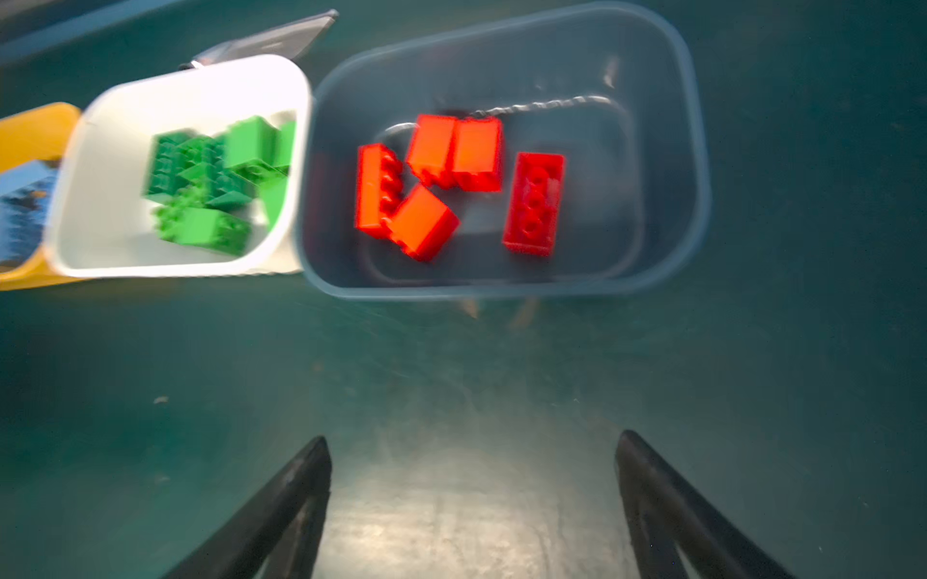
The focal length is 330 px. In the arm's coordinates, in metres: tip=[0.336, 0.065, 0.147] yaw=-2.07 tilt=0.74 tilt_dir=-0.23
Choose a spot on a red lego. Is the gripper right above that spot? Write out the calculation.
Red lego: pixel (529, 236)
Going straight down, the gripper lands at: (510, 394)
Error right in the picture ≈ 0.019 m
Error up in the picture ≈ 0.097 m
Picture right, in the arm's axes = (cos(yaw), sin(yaw)) = (cos(-2.07), sin(-2.07)) = (-0.479, -0.878)
Picture up, in the arm's axes = (-sin(yaw), cos(yaw)) = (0.878, -0.479)
Move = error right · picture right + error up · picture up = 0.019 · (-0.479, -0.878) + 0.097 · (0.878, -0.479) = (0.076, -0.063) m
Target = tip + move = (0.336, 0.065) + (0.076, -0.063) = (0.412, 0.002) m
Distance to move = √(0.076² + (-0.063)²) = 0.099 m
Lined up (within 0.02 m)? 0.099 ≥ 0.02, so no
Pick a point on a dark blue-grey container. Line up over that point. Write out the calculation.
Dark blue-grey container: pixel (584, 75)
Going straight down, the gripper lands at: (510, 394)
Error right in the picture ≈ 0.063 m
Error up in the picture ≈ 0.205 m
Picture right, in the arm's axes = (cos(yaw), sin(yaw)) = (cos(-2.07), sin(-2.07)) = (-0.479, -0.878)
Picture up, in the arm's axes = (-sin(yaw), cos(yaw)) = (0.878, -0.479)
Move = error right · picture right + error up · picture up = 0.063 · (-0.479, -0.878) + 0.205 · (0.878, -0.479) = (0.150, -0.154) m
Target = tip + move = (0.336, 0.065) + (0.150, -0.154) = (0.486, -0.089) m
Distance to move = √(0.150² + (-0.154)²) = 0.215 m
Lined up already (within 0.02 m)? 0.215 ≥ 0.02, so no
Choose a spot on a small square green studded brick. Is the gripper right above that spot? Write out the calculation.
Small square green studded brick: pixel (214, 230)
Going straight down, the gripper lands at: (510, 394)
Error right in the picture ≈ -0.243 m
Error up in the picture ≈ 0.122 m
Picture right, in the arm's axes = (cos(yaw), sin(yaw)) = (cos(-2.07), sin(-2.07)) = (-0.479, -0.878)
Picture up, in the arm's axes = (-sin(yaw), cos(yaw)) = (0.878, -0.479)
Move = error right · picture right + error up · picture up = -0.243 · (-0.479, -0.878) + 0.122 · (0.878, -0.479) = (0.224, 0.155) m
Target = tip + move = (0.336, 0.065) + (0.224, 0.155) = (0.560, 0.220) m
Distance to move = √(0.224² + 0.155²) = 0.272 m
Lined up (within 0.02 m)? 0.272 ≥ 0.02, so no
